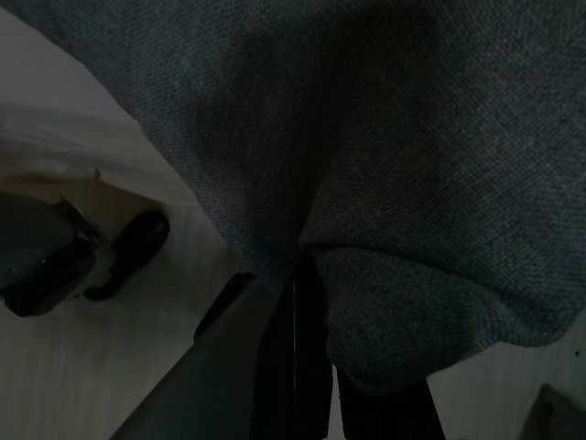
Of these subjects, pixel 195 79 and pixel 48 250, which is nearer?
pixel 195 79

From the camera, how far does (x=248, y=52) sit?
6.6 centimetres

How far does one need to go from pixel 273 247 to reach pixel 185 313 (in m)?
0.610

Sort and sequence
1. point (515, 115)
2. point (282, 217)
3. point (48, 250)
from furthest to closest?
point (48, 250), point (282, 217), point (515, 115)

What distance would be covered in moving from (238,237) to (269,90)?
0.039m

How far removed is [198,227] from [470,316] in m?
0.629

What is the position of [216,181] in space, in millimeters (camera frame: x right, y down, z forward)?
(-17, -7, 83)

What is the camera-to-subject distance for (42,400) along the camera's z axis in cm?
65.8

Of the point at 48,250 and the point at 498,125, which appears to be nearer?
the point at 498,125

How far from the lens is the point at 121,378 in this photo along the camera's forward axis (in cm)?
65.2

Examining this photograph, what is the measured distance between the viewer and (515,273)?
5.9 cm

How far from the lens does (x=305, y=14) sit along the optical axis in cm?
6.2

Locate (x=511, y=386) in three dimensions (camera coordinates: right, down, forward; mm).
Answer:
(388, 306, 657)

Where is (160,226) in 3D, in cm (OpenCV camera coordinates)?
(-23.1, 2.2, 64.5)

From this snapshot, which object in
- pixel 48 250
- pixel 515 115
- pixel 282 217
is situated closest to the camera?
pixel 515 115

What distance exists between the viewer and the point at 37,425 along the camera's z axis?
2.188 feet

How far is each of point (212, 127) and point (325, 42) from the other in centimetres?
2.7

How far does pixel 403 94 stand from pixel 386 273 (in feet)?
0.097

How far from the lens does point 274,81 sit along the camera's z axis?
0.225 ft

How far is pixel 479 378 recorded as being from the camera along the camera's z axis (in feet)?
2.150

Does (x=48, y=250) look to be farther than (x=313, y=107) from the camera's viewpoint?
Yes

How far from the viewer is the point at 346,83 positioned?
66mm
